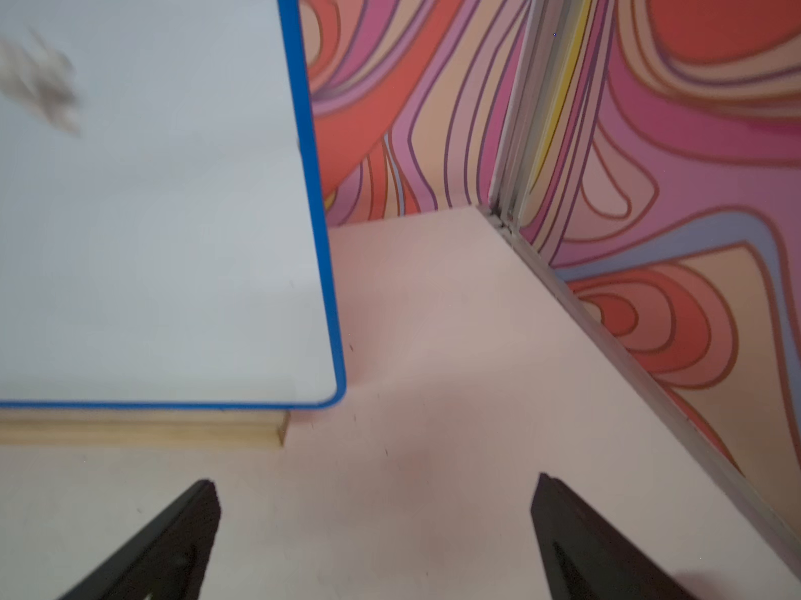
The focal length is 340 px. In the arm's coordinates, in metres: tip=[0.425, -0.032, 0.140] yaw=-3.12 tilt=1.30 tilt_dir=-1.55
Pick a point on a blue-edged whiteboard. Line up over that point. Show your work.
Blue-edged whiteboard: at (121, 211)
Spot straight below the gripper: (386, 596)
Offset right in the picture ≈ -0.113 m
Offset up in the picture ≈ 0.093 m
Picture right, in the arm's axes = (cos(yaw), sin(yaw)) = (cos(-3.12), sin(-3.12)) = (-1.000, -0.022)
Picture up, in the arm's axes = (-sin(yaw), cos(yaw)) = (0.022, -1.000)
Move = offset right × picture right + offset up × picture up = -0.113 × (-1.000, -0.022) + 0.093 × (0.022, -1.000) = (0.115, -0.091) m
Target = tip + move = (0.425, -0.032) + (0.115, -0.091) = (0.540, -0.123) m
Distance to move = √(0.115² + (-0.091)²) = 0.147 m
Lined up before the move (within 0.02 m)? 0.147 ≥ 0.02, so no
